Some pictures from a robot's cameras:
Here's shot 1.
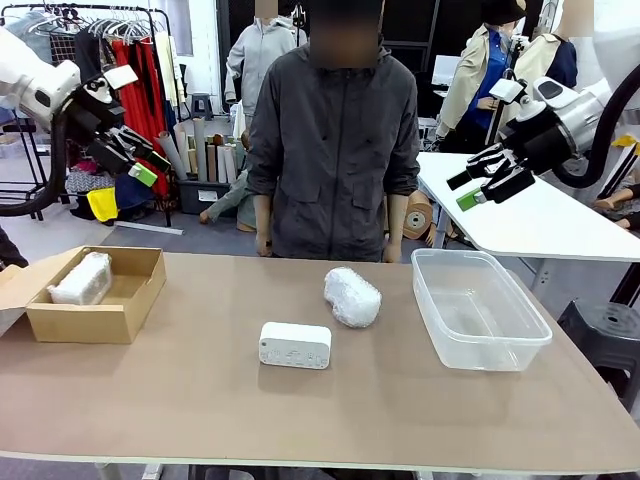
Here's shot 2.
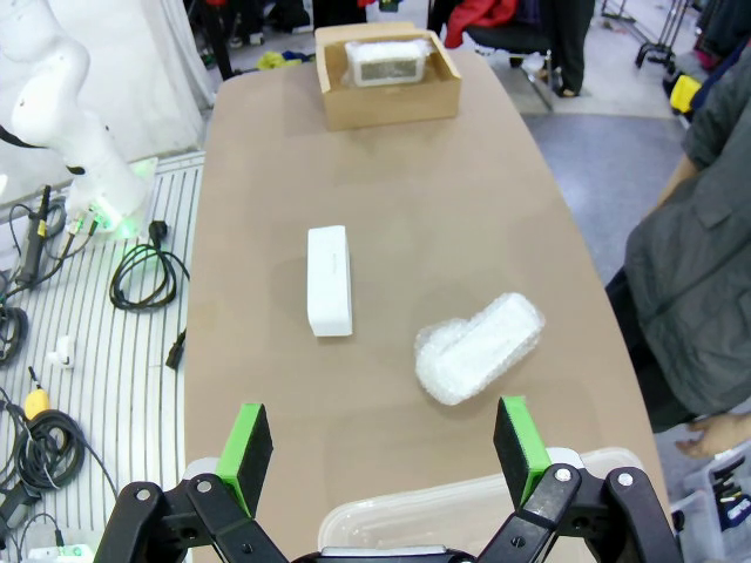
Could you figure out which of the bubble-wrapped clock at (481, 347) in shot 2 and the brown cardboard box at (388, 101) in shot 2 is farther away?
the brown cardboard box
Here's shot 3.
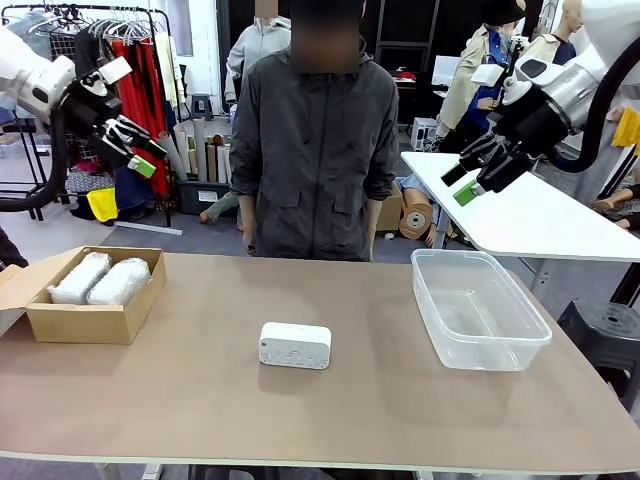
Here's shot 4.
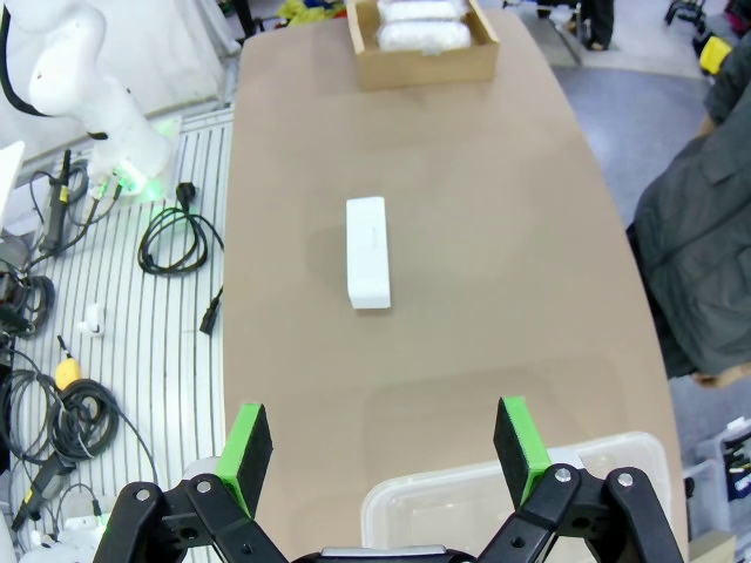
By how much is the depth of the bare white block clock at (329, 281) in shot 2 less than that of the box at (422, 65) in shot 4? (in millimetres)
147 millimetres
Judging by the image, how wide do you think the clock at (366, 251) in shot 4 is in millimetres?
48 millimetres
